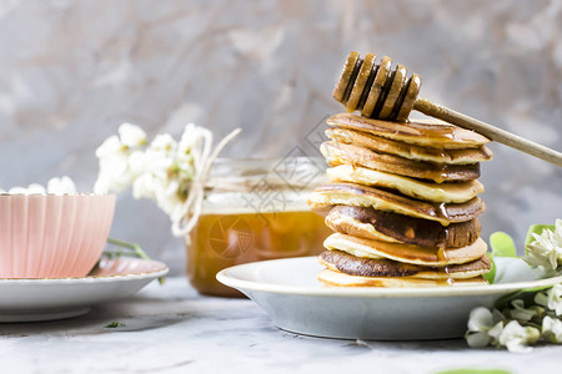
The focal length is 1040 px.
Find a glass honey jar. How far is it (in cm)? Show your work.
Position in the image: (254, 217)
Edge pixels: (186, 271), (322, 162)
Span in the image = √((322 - 186)² + (271 - 162)²) = 174 px
Real span ≈ 12.8 cm
Distance = focal length × real span / span in the image = 1040 × 12.8 / 174 = 76.5 cm
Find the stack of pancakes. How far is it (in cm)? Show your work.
Position in the image: (401, 203)
Edge pixels: (355, 115), (442, 283)
Span in the image = √((442 - 355)² + (283 - 115)²) = 189 px
Real span ≈ 10.7 cm
Distance = focal length × real span / span in the image = 1040 × 10.7 / 189 = 58.9 cm
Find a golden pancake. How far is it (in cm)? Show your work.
Position in the image: (392, 203)
Edge pixels: (309, 195), (480, 213)
Span in the image = √((480 - 309)² + (213 - 195)²) = 172 px
Real span ≈ 9.7 cm
Distance = focal length × real span / span in the image = 1040 × 9.7 / 172 = 58.7 cm
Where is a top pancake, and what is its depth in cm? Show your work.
Position in the image: (414, 131)
Edge pixels: (327, 120), (488, 141)
Span in the image = √((488 - 327)² + (141 - 120)²) = 162 px
Real span ≈ 9.1 cm
Distance = focal length × real span / span in the image = 1040 × 9.1 / 162 = 58.4 cm
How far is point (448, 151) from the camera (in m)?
0.59
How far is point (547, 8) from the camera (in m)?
0.99
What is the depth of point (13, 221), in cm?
65.5
